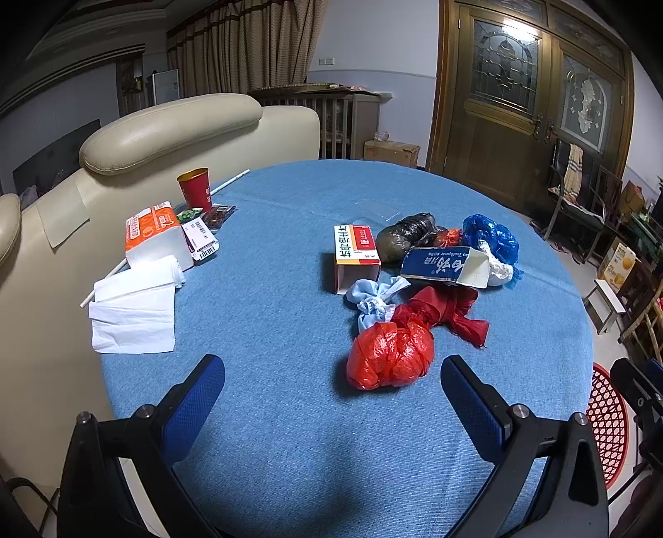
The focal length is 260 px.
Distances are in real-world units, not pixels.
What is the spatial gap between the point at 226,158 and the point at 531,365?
0.75 metres

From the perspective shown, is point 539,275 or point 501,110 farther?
point 501,110

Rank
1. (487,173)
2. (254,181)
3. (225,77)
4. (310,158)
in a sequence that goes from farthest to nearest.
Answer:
(225,77) → (487,173) → (310,158) → (254,181)

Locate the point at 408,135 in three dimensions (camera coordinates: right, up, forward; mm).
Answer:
(770, 1458, 2112)

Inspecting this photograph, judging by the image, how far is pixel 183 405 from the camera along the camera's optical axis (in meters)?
0.07

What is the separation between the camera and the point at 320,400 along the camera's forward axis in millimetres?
194

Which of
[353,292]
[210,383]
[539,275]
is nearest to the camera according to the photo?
[210,383]

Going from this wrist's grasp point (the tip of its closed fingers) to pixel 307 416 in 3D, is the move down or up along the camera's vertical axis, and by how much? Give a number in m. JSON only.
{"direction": "down", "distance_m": 0.071}

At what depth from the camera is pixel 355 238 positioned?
0.953 feet

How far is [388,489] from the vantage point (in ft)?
0.45

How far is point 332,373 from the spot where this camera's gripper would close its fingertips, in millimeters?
93

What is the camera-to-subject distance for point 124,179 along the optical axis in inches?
13.80

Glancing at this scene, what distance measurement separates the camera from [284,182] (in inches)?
21.87

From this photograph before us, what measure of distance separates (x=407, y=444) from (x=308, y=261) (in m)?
0.24

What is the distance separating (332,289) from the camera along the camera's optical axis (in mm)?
291

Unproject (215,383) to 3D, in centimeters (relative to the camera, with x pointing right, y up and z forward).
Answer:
(-5.0, -4.3, 9.7)

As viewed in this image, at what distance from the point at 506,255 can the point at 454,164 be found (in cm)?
233.5

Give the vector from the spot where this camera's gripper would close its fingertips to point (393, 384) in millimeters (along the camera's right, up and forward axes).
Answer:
(49, -42, 50)

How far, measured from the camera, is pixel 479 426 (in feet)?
0.22

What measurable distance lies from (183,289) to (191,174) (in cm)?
29.0

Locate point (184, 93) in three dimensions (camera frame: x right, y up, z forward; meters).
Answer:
(-2.248, 2.953, 2.606)

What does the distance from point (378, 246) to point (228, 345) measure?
20.9cm

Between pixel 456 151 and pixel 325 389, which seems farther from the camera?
pixel 456 151

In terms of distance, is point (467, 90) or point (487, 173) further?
point (487, 173)

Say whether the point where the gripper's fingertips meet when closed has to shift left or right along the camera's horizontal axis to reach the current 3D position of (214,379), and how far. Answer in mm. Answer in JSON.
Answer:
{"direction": "left", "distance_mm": 50}

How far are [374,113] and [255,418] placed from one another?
8.229 ft

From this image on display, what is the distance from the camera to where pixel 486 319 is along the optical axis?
257 mm
